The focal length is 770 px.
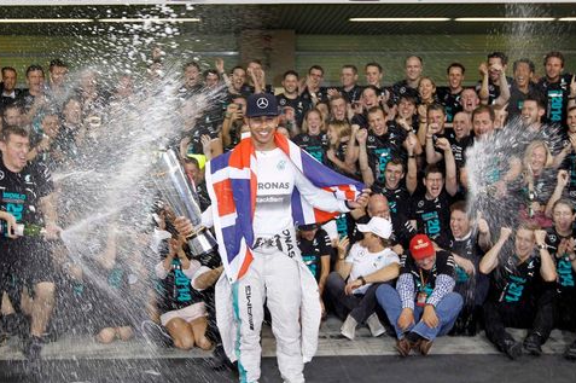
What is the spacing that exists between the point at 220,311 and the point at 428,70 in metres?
8.04

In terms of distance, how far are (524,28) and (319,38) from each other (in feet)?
11.7

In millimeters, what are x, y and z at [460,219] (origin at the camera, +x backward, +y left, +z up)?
(-6883, -1528, -245)

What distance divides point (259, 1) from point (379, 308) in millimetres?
5322

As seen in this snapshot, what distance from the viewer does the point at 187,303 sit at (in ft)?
21.7

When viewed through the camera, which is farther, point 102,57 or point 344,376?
point 102,57

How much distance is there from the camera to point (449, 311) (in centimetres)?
646

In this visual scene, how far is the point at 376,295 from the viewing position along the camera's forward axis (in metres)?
6.63

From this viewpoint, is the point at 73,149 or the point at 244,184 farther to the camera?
the point at 73,149

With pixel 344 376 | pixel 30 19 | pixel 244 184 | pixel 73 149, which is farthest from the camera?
pixel 30 19

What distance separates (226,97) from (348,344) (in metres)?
3.59

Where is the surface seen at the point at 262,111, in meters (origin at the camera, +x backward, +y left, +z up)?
(-4.85, 0.16, 0.51)

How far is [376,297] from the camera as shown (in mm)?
6645

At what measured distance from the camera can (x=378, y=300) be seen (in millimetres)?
6611

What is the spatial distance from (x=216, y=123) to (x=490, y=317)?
365cm

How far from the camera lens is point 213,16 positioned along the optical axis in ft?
37.3

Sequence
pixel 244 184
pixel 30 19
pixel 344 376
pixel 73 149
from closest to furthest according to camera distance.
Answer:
pixel 244 184, pixel 344 376, pixel 73 149, pixel 30 19

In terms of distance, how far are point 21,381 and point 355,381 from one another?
2.46 metres

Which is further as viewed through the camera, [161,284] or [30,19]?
[30,19]

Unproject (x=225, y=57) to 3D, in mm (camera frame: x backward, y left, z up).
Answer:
(-11414, 942, 2010)

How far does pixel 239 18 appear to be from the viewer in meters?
12.4

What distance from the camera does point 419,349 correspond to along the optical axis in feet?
20.8

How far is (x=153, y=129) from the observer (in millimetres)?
8222
